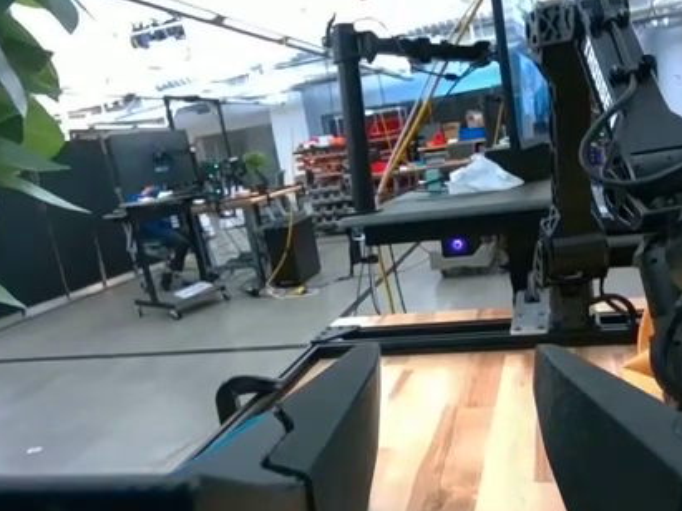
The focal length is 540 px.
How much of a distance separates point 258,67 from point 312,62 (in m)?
0.510

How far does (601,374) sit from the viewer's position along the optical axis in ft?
0.271

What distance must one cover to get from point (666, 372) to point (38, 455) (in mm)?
2905

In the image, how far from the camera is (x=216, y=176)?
5061 millimetres

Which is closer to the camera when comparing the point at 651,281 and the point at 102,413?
the point at 651,281

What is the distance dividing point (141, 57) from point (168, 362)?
9.726ft

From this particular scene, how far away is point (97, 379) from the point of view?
3513 mm

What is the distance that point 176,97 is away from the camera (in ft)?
17.001

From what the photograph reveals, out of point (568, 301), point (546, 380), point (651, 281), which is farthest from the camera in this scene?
point (568, 301)

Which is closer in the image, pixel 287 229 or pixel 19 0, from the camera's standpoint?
pixel 19 0

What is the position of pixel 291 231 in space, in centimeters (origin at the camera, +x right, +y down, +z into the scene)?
(-39.0, -19.3, 448.8)

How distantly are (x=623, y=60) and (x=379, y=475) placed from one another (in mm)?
415

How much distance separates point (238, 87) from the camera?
520.1 cm

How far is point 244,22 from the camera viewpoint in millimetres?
4785

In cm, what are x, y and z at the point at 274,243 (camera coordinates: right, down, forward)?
(-53.7, -10.1, 460.5)

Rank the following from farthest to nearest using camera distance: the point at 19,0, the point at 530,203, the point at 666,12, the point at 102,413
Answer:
the point at 666,12 > the point at 102,413 > the point at 530,203 > the point at 19,0

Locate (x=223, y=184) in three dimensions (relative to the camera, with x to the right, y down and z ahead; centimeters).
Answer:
(-105.1, -63.7, 508.3)

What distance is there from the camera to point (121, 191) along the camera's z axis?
186.94 inches

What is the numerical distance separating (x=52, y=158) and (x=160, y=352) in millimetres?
3766

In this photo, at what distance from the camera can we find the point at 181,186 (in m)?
5.046

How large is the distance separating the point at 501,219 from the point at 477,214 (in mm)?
51

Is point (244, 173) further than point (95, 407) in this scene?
Yes

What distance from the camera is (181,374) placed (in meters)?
3.314
